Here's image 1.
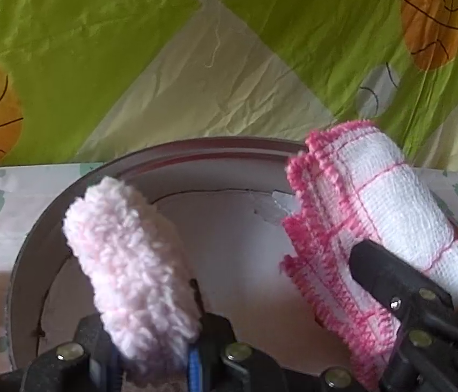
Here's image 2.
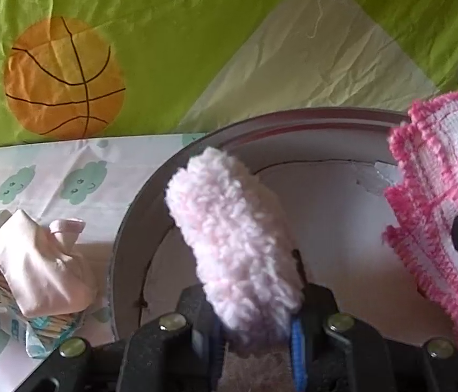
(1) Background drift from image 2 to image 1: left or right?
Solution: left
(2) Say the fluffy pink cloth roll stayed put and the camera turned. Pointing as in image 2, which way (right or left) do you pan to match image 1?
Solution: right
